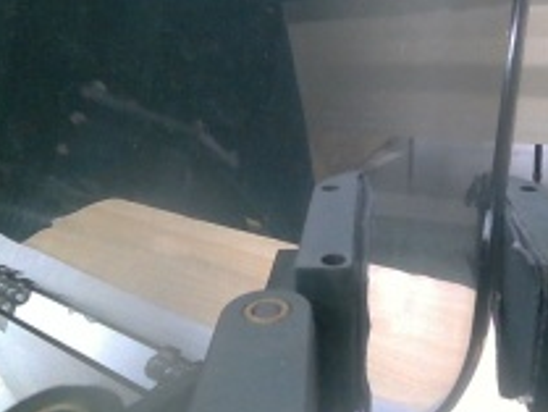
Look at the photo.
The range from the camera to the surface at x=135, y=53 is 20 centimetres.
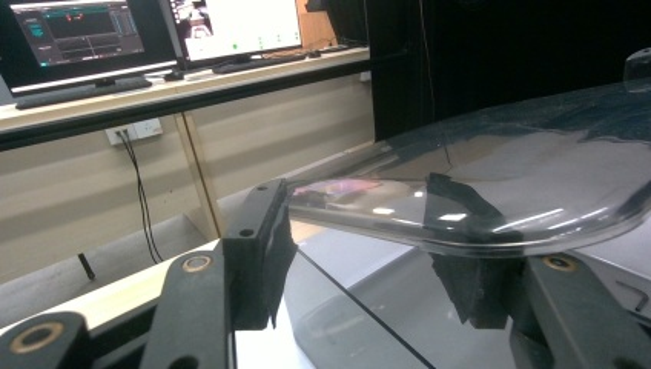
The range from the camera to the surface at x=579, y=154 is 15 centimetres.
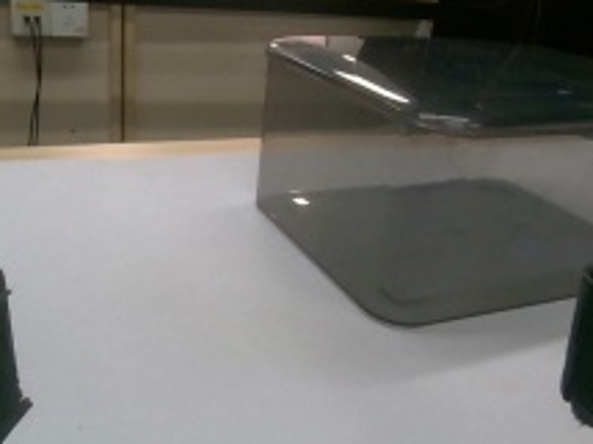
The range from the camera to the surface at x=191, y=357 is 24 centimetres.
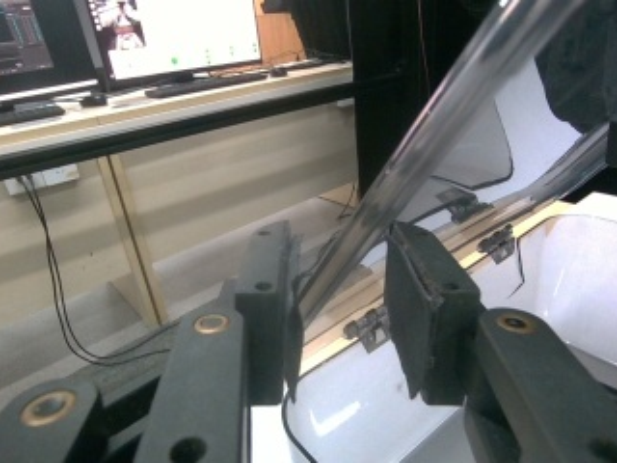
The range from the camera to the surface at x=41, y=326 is 150 centimetres.
